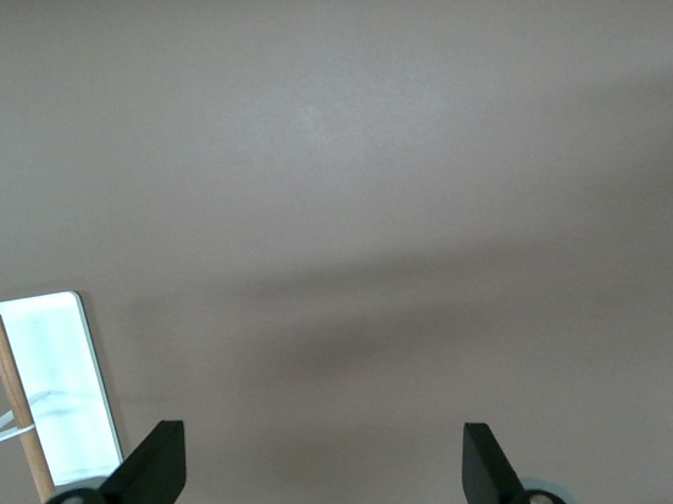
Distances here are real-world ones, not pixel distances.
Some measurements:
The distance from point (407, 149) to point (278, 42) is 183 mm.
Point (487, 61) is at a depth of 512 mm.
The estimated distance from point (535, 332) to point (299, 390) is 294 mm.
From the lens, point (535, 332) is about 557 mm away.
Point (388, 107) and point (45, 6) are 384 mm apart.
